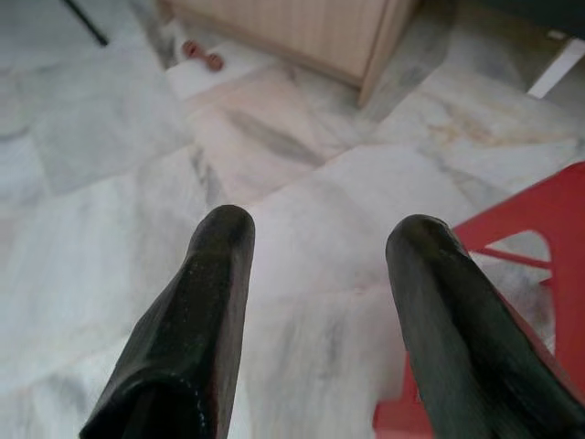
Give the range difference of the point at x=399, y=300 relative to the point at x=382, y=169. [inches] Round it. -29 in.
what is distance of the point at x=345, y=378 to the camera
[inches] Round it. 26 in.
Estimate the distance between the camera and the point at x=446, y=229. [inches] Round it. 4 in.
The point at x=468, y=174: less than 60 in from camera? Yes.
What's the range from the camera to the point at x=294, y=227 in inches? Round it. 30 in.
